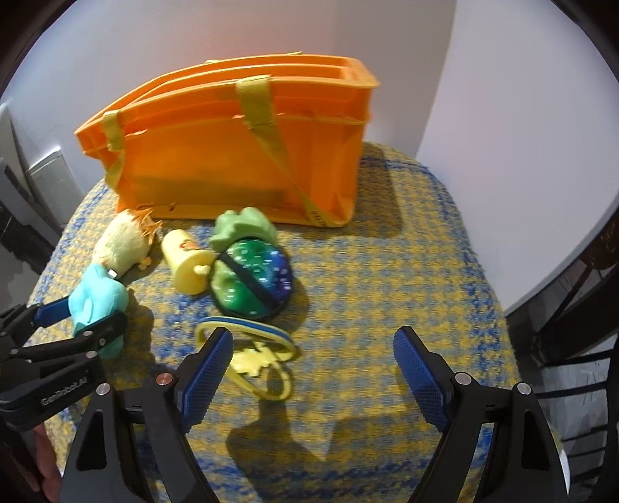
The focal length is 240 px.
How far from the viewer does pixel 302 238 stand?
0.23 m

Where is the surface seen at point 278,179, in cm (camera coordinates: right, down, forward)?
(-3.0, -7.2, 19.6)

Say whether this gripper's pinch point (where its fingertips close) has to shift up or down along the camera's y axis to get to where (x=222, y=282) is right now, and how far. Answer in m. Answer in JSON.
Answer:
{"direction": "up", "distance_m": 0.025}

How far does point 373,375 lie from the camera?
0.517 feet

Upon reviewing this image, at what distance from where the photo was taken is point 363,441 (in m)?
0.13

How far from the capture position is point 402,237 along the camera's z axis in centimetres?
23.2

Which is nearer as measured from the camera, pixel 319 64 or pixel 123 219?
pixel 123 219

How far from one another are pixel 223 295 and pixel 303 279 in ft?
0.25

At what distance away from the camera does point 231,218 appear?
0.585ft

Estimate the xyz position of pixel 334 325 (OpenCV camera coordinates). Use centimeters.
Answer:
(1.6, 4.8, 18.0)

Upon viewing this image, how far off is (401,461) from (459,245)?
0.702 feet

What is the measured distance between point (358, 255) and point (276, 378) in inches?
5.05

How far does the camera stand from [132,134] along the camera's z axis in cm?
13.8

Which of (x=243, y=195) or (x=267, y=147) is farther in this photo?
(x=243, y=195)

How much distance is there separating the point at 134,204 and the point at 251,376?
0.778 ft

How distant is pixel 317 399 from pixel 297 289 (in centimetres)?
8.9

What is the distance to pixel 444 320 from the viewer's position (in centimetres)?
17.9

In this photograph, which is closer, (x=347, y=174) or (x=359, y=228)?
(x=347, y=174)

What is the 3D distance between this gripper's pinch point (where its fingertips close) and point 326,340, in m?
0.05

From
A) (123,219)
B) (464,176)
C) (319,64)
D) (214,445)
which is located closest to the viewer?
(214,445)

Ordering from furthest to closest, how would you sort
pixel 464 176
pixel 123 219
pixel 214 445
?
pixel 464 176
pixel 123 219
pixel 214 445

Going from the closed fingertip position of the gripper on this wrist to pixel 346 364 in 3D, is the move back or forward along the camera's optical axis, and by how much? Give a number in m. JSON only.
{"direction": "forward", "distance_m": 0.034}

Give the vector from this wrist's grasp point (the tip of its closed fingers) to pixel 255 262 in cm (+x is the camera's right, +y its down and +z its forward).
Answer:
(-3.8, -3.7, 1.9)

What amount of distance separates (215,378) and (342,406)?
9.9 centimetres

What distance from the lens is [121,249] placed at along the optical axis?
0.17 meters

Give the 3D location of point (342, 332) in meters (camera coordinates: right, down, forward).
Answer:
(0.022, 0.052, 0.178)

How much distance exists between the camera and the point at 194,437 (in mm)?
121
